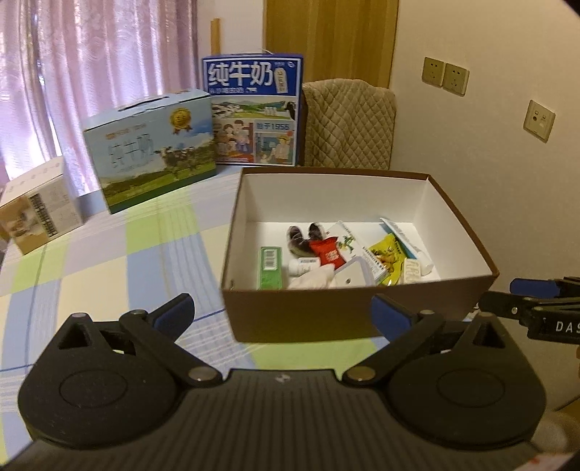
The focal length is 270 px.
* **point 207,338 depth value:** 33 cm.
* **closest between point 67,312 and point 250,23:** Point 67,312.
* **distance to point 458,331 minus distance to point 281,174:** -36 cm.
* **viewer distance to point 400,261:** 42 cm.
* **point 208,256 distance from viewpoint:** 44 cm.
